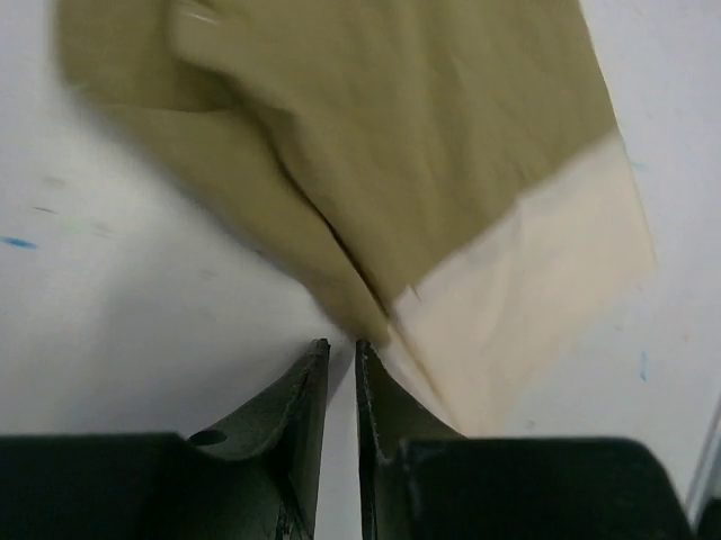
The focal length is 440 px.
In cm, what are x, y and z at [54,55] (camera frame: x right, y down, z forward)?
(-8.1, -5.7, 11.3)

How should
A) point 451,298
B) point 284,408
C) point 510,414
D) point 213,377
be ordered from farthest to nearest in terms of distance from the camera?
point 510,414
point 451,298
point 213,377
point 284,408

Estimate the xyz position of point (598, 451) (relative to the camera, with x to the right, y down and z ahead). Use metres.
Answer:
(0.018, 0.014, 0.033)

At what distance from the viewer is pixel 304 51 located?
135 mm

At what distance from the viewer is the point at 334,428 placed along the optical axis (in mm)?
158

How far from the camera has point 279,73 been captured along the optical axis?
13.1 centimetres

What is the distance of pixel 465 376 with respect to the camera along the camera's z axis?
0.598 feet

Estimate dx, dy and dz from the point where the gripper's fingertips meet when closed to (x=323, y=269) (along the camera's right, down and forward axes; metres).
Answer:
(-0.006, -0.026, -0.004)

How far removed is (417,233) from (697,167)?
184 mm

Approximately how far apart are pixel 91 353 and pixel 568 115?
198 millimetres

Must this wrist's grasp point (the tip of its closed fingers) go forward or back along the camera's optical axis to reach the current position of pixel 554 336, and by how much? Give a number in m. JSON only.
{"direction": "forward", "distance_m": 0.054}

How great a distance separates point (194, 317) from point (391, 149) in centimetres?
8.5

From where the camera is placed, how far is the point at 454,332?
17.7 centimetres

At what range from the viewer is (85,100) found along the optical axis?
0.116m

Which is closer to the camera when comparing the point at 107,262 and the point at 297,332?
the point at 107,262

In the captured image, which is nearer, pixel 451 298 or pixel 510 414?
pixel 451 298

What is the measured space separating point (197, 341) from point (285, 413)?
62mm

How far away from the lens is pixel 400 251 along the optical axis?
0.156 m

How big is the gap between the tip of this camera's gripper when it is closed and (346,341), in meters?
0.008

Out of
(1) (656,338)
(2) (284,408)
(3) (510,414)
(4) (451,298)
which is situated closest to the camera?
(2) (284,408)

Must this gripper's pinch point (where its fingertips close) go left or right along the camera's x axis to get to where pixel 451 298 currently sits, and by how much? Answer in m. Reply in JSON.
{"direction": "right", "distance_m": 0.041}

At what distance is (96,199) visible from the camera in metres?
0.120

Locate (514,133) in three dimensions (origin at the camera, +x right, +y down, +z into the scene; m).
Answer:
(0.058, -0.056, 0.173)

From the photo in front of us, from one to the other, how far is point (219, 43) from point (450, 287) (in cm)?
11.4

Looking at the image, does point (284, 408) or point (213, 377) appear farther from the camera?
point (213, 377)

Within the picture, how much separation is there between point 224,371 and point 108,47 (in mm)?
97

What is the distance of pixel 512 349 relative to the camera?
19.2 cm
